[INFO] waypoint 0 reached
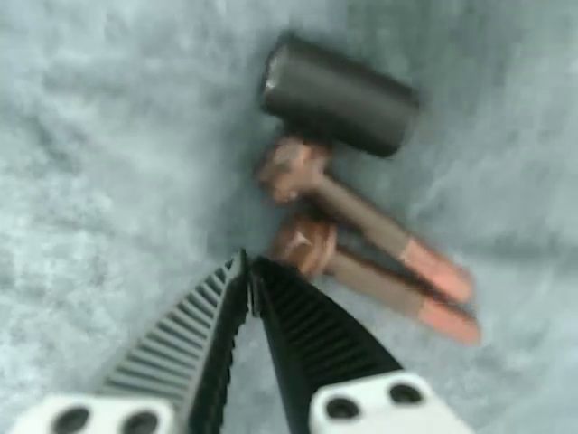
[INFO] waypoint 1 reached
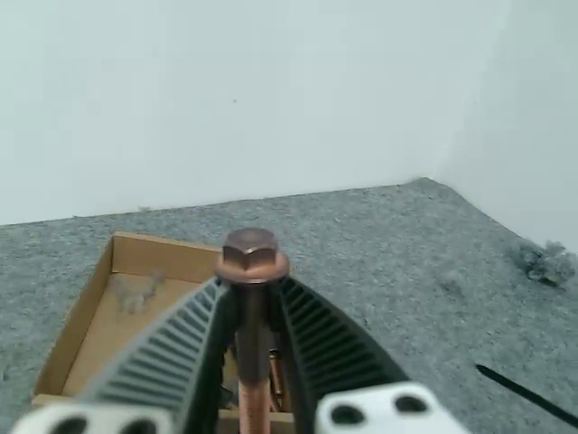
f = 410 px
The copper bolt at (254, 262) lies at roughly 0.116 metres from the camera.
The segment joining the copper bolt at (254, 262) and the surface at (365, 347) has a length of 0.039 metres.
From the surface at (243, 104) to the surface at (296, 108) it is 0.085 metres.
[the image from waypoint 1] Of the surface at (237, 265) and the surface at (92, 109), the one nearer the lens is the surface at (237, 265).
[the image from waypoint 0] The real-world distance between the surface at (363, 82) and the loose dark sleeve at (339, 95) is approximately 0.007 metres.
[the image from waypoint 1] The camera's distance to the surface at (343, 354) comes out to 0.090 metres.
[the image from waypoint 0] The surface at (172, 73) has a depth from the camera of 0.109 metres.
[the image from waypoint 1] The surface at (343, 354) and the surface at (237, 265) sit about 0.040 metres from each other.
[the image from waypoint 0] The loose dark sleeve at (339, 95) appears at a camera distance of 0.105 metres.
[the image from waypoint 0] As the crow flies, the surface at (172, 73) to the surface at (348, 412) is 0.090 metres.
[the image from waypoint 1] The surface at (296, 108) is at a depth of 0.579 metres.
